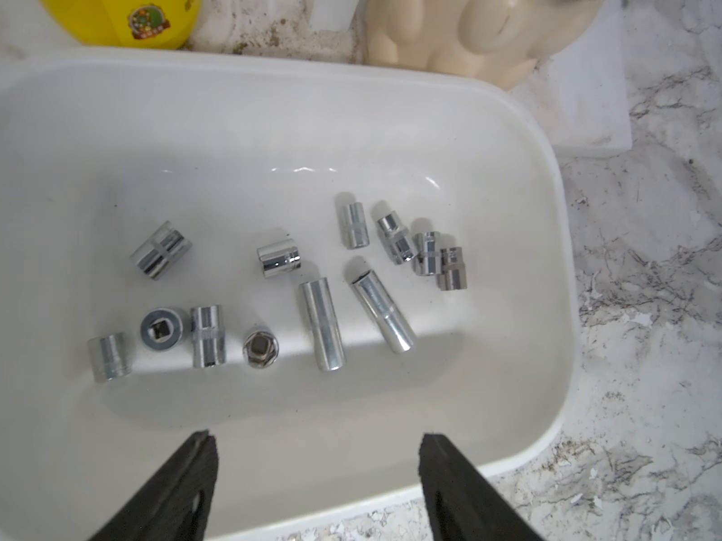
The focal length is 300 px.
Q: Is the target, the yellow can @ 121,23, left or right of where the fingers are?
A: Left.
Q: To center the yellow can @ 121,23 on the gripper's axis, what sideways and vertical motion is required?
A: 8.2 centimetres left, then 11.9 centimetres up.
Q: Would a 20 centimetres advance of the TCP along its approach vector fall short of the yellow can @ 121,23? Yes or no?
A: No.
